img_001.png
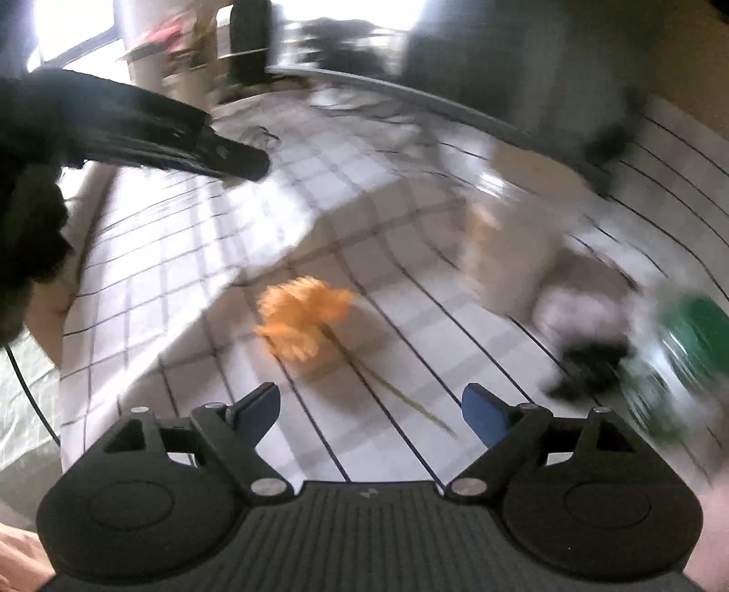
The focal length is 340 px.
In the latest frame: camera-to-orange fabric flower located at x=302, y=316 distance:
0.207 meters
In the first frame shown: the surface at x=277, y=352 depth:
0.207 meters
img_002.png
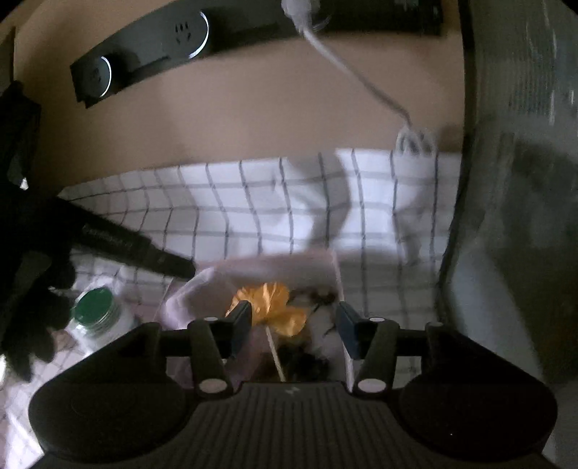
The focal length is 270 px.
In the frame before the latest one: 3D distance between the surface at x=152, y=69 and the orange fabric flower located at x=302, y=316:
0.555 meters
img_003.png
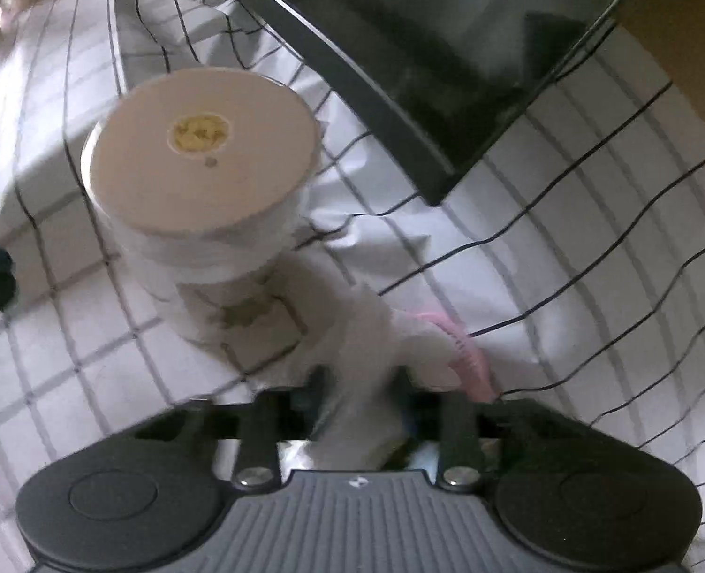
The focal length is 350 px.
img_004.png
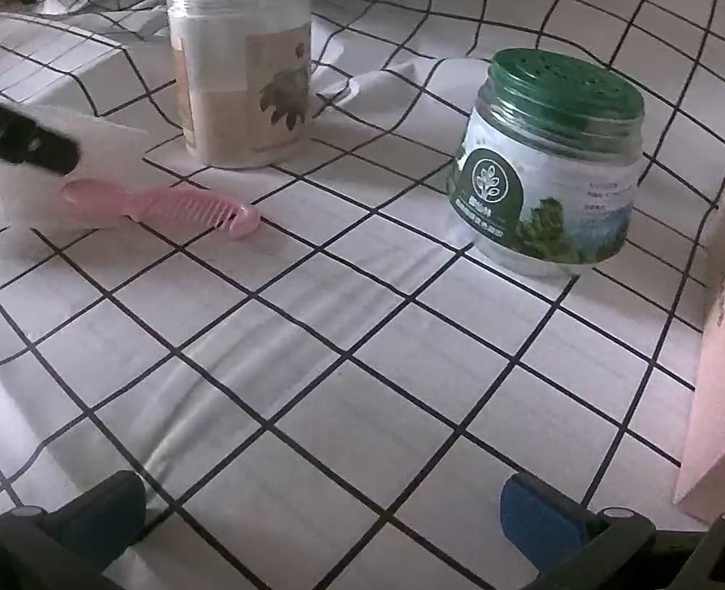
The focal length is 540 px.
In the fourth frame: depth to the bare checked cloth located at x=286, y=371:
0.182 meters
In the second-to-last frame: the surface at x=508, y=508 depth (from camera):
0.044 meters
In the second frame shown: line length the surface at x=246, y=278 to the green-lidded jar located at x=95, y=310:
0.196 meters
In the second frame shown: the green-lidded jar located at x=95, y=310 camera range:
0.245 meters
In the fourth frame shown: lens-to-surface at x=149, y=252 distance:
0.226 meters
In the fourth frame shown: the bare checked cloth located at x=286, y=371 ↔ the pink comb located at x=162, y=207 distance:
0.122 meters
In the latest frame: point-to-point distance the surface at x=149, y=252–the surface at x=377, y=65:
0.210 meters
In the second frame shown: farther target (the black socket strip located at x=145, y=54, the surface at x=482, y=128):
The black socket strip located at x=145, y=54
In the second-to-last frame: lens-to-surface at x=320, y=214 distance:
0.186 meters
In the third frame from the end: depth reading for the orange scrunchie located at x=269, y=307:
0.235 meters
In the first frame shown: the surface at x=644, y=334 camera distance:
0.152 meters
